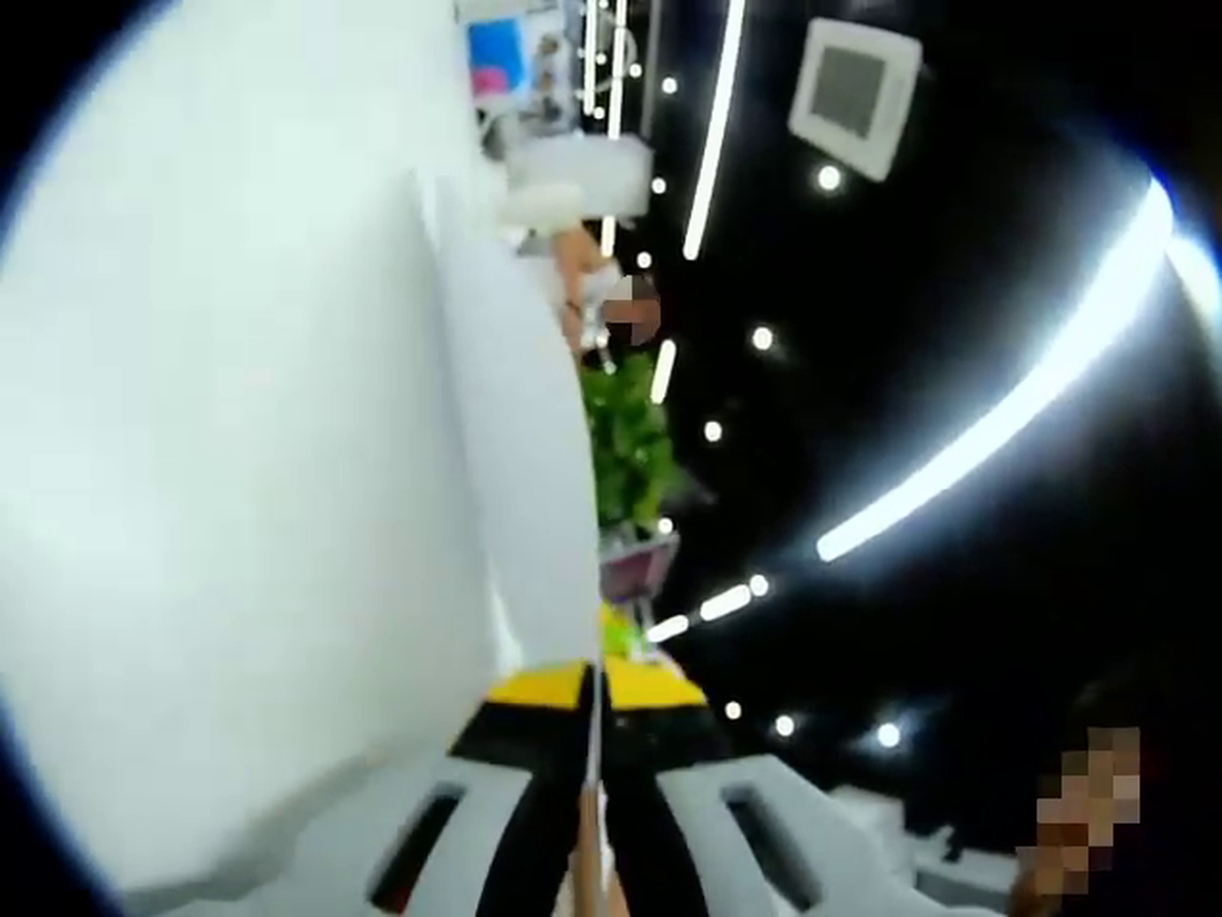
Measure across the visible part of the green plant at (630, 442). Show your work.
Actual size ≈ 29.2 cm
Edge pixels: (621, 361), (641, 526)
Apparent size = sqrt((641 - 621)^2 + (526 - 361)^2) = 166 px
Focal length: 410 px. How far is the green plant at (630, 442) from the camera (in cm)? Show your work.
Distance from the camera = focal length * actual size / apparent size = 410 * 29.2 / 166 = 72.1 cm
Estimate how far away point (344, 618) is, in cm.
7.3
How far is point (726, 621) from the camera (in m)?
4.588
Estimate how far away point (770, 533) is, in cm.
368.9
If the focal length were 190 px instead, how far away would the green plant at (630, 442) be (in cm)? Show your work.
Distance from the camera = focal length * actual size / apparent size = 190 * 29.2 / 166 = 33.4 cm
